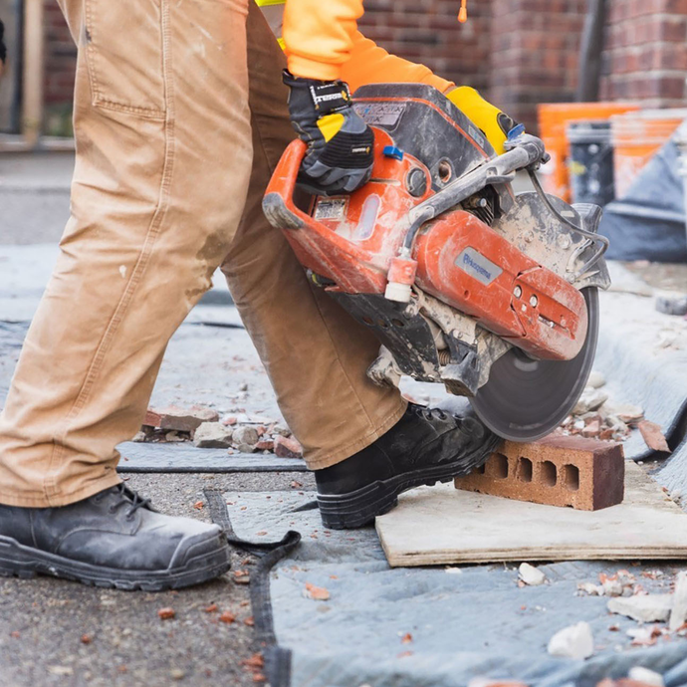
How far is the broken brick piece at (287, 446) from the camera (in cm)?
294.7
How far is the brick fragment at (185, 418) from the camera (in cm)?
311.3
